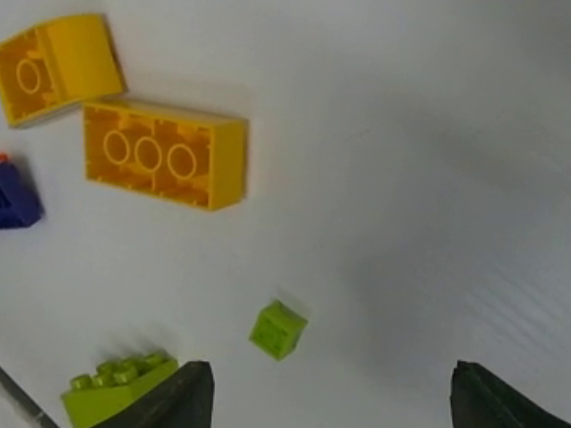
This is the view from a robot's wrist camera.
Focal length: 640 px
**Question:** Wider than 1 cm? I mean the long yellow brick.
**Answer:** Yep.

**Question:** Locate the yellow slope with one point.
**Answer:** [54, 62]

